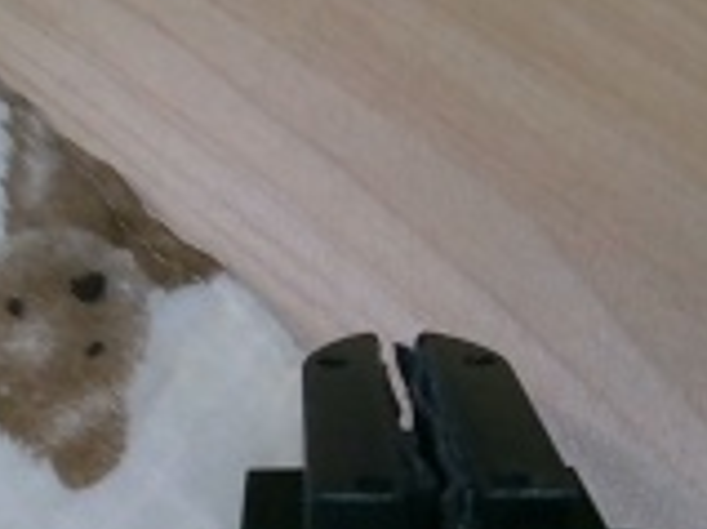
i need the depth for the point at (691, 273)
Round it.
The depth is 13 cm.
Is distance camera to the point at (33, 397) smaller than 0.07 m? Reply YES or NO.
NO
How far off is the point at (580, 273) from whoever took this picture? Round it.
Close to 13 cm.
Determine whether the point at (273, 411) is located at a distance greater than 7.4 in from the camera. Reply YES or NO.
NO
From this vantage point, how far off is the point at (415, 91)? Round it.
Close to 15 cm.
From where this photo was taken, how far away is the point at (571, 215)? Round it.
Its depth is about 14 cm.
